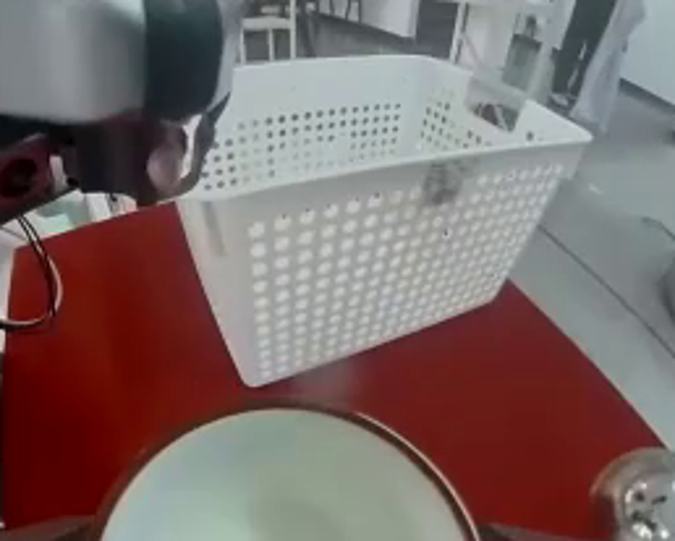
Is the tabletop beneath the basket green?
No, it is red.

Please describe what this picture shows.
A white perforated plastic basket stands on a red surface, with a round, pale object in the foreground and part of a robotic device at the upper left.

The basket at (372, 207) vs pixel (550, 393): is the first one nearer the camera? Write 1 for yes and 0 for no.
1

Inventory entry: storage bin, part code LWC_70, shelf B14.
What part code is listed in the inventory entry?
The part code listed is LWC_70.

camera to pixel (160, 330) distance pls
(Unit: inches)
15.7in from the camera.

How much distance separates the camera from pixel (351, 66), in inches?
It's 18.1in away.

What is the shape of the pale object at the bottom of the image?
Round.

